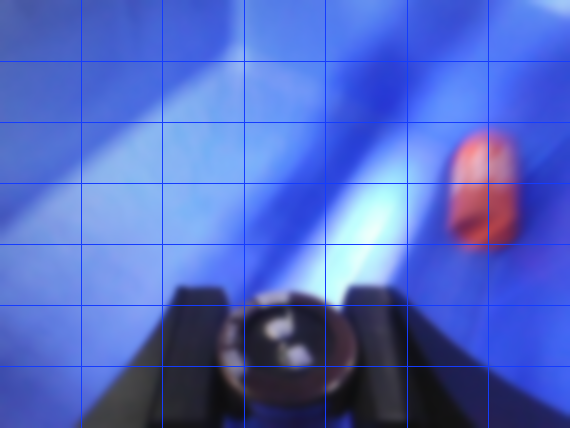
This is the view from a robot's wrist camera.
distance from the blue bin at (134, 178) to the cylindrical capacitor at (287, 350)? About 27.4 cm, straight-line.
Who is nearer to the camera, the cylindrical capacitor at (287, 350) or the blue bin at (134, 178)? It looks like the cylindrical capacitor is nearer.
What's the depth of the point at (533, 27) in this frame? The camera is 28.6 cm from the point at (533, 27).
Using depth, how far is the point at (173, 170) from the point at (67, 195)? They're about 7.6 cm apart.
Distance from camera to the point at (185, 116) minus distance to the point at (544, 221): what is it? Close to 6.7 cm.
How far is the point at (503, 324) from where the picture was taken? It's roughly 27.2 cm from the lens.
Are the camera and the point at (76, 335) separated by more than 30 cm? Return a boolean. false
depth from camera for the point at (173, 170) I'd say 34.2 cm.
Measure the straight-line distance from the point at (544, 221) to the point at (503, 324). About 8.7 cm.
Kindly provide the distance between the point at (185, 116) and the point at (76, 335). About 19.6 cm, straight-line.
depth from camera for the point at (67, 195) Maybe 31.0 cm.
